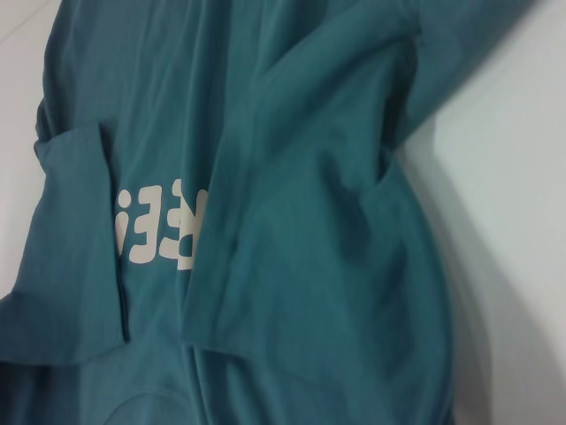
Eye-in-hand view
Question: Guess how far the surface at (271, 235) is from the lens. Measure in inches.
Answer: 11 in

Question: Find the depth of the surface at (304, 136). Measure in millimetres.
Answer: 269 mm

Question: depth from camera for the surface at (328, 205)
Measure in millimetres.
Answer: 251 mm

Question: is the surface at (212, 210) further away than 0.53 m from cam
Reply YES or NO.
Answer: NO

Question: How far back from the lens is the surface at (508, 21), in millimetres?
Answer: 216 mm

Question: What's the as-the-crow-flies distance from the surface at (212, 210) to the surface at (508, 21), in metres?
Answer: 0.17 m

